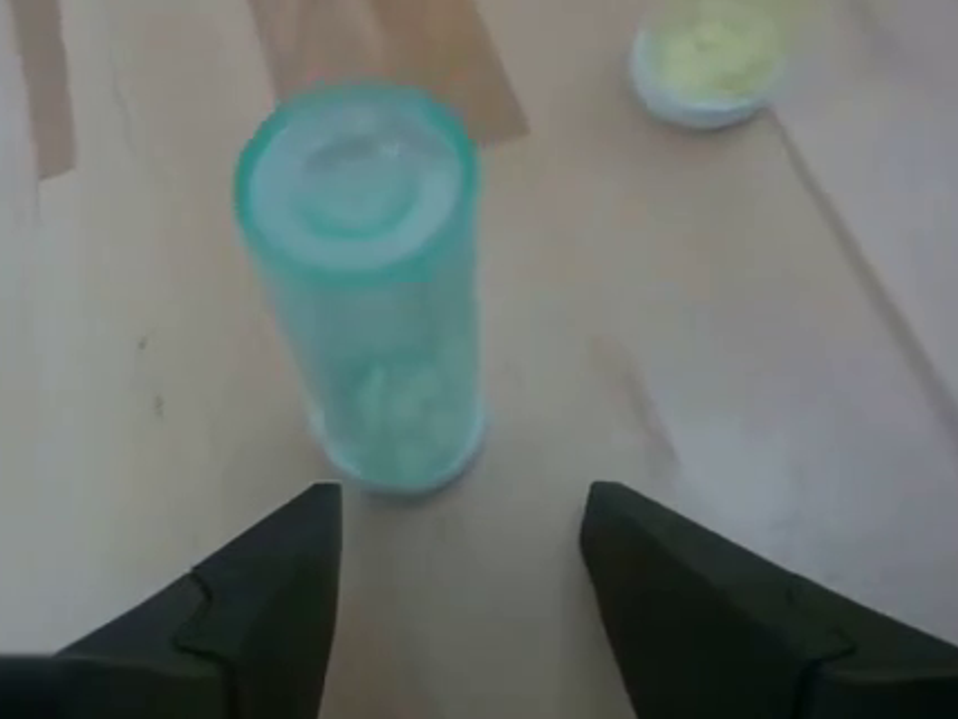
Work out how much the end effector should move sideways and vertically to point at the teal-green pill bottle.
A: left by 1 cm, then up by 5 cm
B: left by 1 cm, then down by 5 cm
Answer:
A
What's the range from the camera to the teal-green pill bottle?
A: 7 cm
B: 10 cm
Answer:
A
